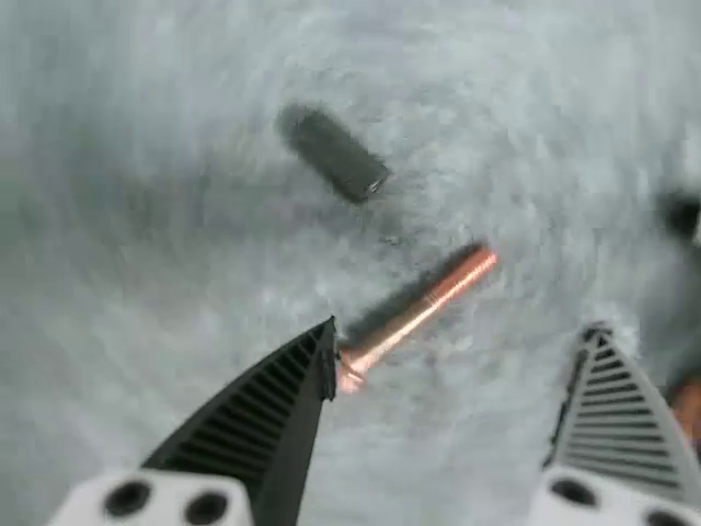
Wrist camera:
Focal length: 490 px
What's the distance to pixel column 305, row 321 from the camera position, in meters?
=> I'd say 0.184 m.
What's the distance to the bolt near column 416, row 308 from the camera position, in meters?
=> I'd say 0.179 m.
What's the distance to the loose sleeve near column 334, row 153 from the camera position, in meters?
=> I'd say 0.174 m.
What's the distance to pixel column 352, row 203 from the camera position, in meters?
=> I'd say 0.183 m.
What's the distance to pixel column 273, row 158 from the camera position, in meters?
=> I'd say 0.185 m.
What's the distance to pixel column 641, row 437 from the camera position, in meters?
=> I'd say 0.089 m.
